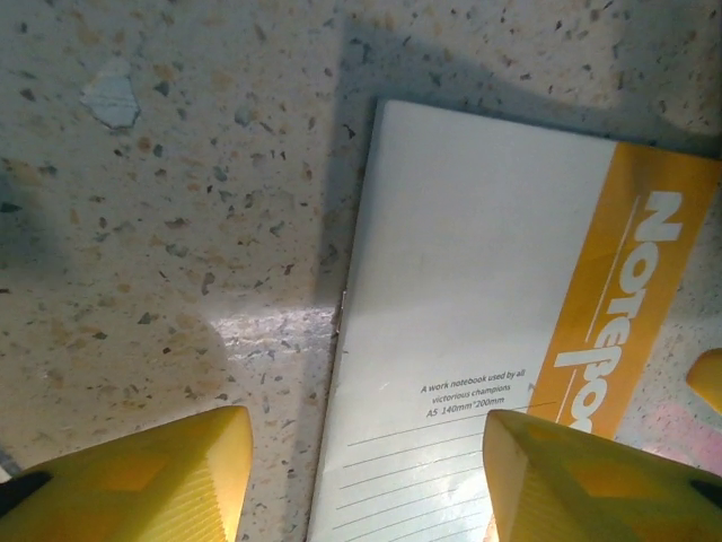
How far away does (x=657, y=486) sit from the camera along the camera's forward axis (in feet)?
0.202

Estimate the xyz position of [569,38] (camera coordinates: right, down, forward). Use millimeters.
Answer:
(50, -56, 105)

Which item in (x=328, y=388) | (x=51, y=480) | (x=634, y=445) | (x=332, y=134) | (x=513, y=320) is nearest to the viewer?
(x=51, y=480)

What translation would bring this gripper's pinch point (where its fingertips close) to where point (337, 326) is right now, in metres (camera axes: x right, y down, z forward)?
(-0.007, -0.020, 0.015)

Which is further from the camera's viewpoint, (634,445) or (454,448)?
(634,445)

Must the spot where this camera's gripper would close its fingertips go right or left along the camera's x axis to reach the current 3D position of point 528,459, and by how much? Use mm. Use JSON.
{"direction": "right", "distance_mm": 25}

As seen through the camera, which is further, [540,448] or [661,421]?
[661,421]

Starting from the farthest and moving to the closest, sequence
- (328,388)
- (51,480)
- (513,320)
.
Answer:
1. (513,320)
2. (328,388)
3. (51,480)

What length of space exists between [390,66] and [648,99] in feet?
0.278

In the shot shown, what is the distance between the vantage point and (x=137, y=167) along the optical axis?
0.077 metres

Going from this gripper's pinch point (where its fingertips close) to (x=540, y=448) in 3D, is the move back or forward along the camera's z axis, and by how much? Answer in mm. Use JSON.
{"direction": "back", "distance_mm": 21}

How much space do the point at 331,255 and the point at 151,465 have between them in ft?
0.174

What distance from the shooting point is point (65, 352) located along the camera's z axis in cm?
8.3

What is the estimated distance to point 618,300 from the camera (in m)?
0.156

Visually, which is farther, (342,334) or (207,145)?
(342,334)

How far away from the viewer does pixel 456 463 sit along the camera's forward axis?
15.0 centimetres

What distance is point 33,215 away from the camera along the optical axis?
0.239 ft

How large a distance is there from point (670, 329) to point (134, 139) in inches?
7.96

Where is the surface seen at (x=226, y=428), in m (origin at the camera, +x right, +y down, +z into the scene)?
(-0.025, 0.029, 0.080)

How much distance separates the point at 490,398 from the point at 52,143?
0.441ft

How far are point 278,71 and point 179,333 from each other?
0.056m

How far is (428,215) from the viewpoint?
0.351 feet

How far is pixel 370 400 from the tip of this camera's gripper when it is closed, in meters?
0.029

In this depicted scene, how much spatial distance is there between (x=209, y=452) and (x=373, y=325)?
52 millimetres

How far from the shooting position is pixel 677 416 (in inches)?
8.46

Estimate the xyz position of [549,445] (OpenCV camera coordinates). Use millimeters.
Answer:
(31, 29, 73)

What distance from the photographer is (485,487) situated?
164 millimetres
